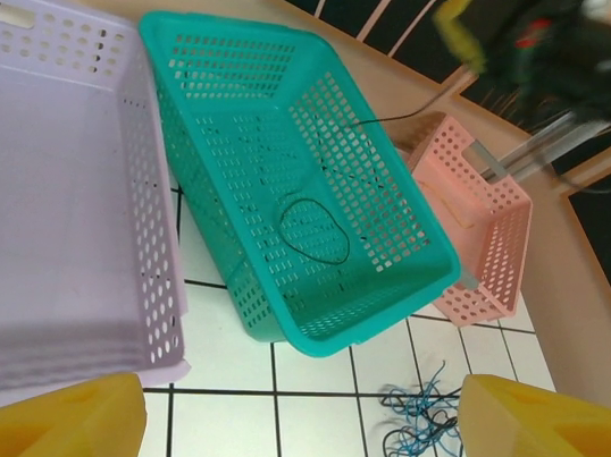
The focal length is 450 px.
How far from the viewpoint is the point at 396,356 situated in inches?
20.79

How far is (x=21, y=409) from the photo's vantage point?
7.4cm

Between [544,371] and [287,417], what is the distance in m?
0.472

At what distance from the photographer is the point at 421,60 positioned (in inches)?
25.71

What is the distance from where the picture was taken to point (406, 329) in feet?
1.835

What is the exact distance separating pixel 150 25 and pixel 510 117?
24.40 inches

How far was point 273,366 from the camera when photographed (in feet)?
1.412

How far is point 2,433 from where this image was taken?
0.231 feet

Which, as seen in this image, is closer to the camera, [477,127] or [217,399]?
[217,399]

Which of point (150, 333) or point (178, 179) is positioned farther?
point (178, 179)

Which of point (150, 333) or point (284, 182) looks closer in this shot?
point (150, 333)

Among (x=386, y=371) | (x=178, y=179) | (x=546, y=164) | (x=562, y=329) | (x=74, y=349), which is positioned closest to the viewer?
(x=74, y=349)

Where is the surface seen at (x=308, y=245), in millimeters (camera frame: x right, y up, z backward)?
(3, -20, -528)

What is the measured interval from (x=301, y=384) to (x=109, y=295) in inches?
7.83

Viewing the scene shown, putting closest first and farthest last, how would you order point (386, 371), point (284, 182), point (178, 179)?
point (178, 179) → point (386, 371) → point (284, 182)

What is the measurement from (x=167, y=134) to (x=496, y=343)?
533mm

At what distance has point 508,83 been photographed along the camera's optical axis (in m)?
0.324

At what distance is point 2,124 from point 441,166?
0.634m

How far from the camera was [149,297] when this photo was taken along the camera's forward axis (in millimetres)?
363

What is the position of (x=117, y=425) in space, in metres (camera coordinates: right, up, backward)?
(-0.035, -0.036, -0.081)

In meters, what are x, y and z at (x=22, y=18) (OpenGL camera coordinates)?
(-0.249, 0.185, -0.387)

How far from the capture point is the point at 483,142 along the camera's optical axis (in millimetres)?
827

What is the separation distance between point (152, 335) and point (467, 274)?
0.369 metres
